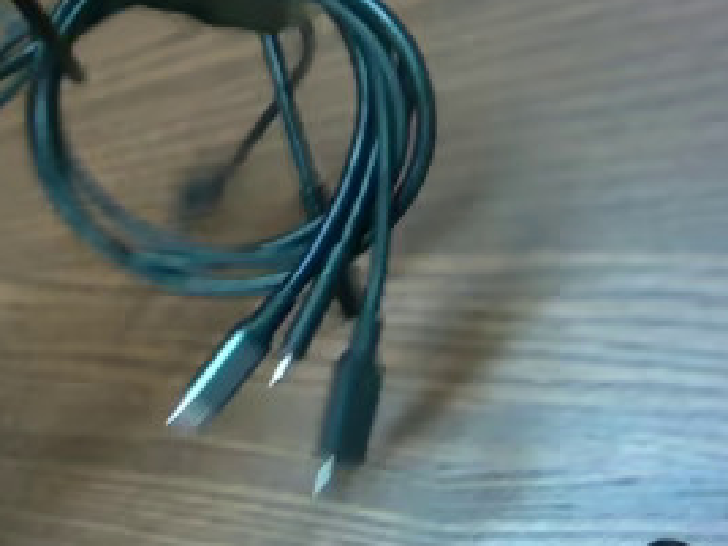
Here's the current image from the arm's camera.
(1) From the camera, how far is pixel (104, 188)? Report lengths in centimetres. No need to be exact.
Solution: about 39 cm
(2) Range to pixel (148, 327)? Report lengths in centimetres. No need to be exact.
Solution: about 35 cm
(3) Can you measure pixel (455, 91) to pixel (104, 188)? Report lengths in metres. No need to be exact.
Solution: about 0.16 m
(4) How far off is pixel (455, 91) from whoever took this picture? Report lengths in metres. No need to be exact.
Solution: about 0.35 m
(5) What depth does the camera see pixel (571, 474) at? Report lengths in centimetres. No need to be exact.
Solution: about 29 cm
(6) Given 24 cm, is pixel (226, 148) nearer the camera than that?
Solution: nope
